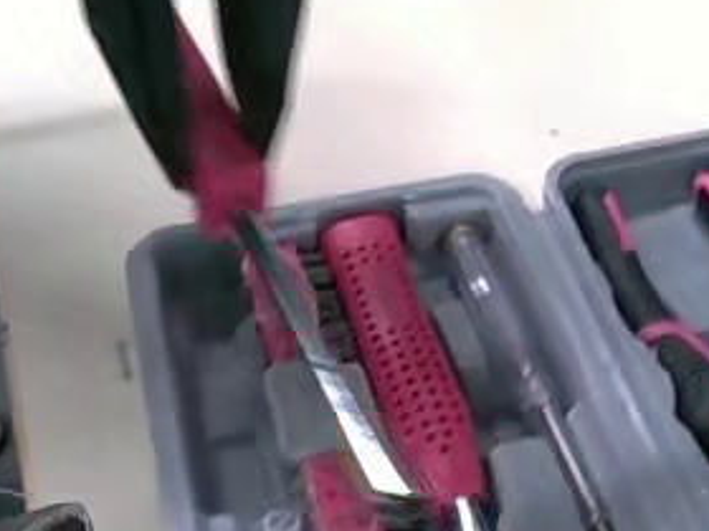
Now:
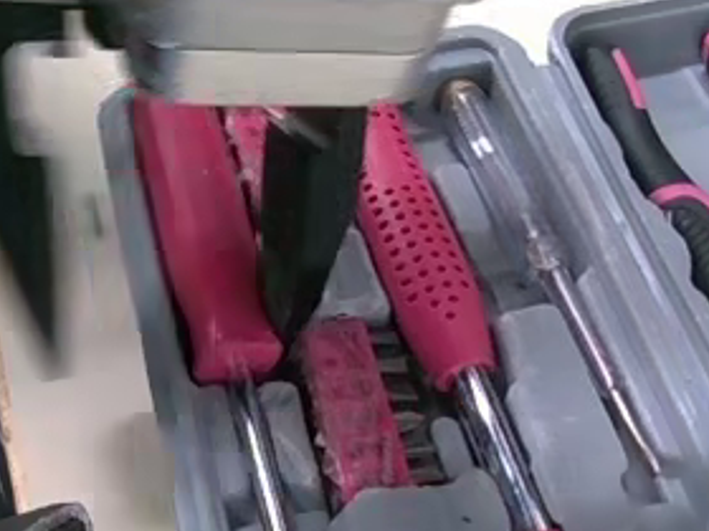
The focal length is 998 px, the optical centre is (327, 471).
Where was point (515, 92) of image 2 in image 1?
[512, 237]
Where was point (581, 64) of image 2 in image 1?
[574, 208]
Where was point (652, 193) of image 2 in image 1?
[639, 330]
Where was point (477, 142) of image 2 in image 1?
[475, 283]
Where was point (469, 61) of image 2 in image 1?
[470, 208]
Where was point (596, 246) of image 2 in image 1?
[584, 383]
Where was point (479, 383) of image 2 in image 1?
[471, 512]
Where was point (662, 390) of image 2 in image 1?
[644, 523]
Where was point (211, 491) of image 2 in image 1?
out of view
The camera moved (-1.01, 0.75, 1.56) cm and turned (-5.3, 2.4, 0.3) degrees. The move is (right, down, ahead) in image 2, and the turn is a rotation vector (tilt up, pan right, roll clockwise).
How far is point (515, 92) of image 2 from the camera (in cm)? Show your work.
Same point in image 1: (512, 237)
Lens distortion: small
Without the rotation = (512, 237) rotated by (5.3, -2.4, -0.3) degrees = (472, 138)
Parallax in y = 138 - 92 = 46 px
Pixels from centre = 138 - 471 = -333 px
Depth = (focal length * move down - pixels from centre * move ahead) / parallax = (998 * 0.75 - (-333) * 1.56) / 46 = (748.5 - (-519.48)) / 46 = 1267.98 / 46 = 27.6 cm
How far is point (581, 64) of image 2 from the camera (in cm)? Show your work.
Same point in image 1: (574, 208)
Lens distortion: small
Without the rotation = (574, 208) rotated by (5.3, -2.4, -0.3) degrees = (535, 108)
Parallax in x = 535 - 581 = -46 px
Pixels from centre = 535 - 327 = 208 px
Depth = (focal length * move right - pixels from centre * move ahead) / parallax = (998 * (-1.01) - 208 * 1.56) / (-46) = (-1007.98 - 324.48) / (-46) = -1332.46 / (-46) = 29.0 cm
